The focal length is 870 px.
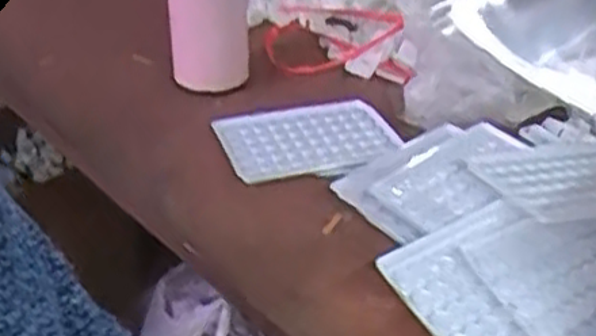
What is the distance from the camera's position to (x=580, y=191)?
55.0cm

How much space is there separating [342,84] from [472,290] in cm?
31.5

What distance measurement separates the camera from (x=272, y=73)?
789 mm

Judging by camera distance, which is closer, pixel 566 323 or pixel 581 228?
pixel 566 323

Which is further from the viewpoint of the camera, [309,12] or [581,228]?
[309,12]

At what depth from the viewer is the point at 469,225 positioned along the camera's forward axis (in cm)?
52.7

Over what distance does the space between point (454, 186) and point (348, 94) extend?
0.196m

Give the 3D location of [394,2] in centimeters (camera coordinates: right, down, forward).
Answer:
(9.4, -16.1, 84.6)

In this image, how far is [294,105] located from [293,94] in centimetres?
2.5

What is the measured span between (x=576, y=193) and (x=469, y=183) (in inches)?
2.69

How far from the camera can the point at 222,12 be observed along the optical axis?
2.394ft

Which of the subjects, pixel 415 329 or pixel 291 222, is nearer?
pixel 415 329

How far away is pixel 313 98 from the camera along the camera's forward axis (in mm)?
752

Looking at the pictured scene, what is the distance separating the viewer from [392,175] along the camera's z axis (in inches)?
22.79

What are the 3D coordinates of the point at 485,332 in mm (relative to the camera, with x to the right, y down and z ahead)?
(103, 90, 475)

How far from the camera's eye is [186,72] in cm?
74.2

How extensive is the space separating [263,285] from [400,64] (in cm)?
31.5

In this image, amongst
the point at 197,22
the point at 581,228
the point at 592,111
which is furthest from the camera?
the point at 197,22

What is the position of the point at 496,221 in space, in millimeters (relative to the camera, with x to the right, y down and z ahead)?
(122, 33, 534)

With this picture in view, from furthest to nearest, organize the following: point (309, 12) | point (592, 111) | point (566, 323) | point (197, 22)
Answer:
point (309, 12) > point (197, 22) > point (592, 111) > point (566, 323)

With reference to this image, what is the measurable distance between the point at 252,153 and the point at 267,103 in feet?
0.383

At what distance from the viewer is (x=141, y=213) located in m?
0.618

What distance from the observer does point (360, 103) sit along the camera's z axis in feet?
2.359
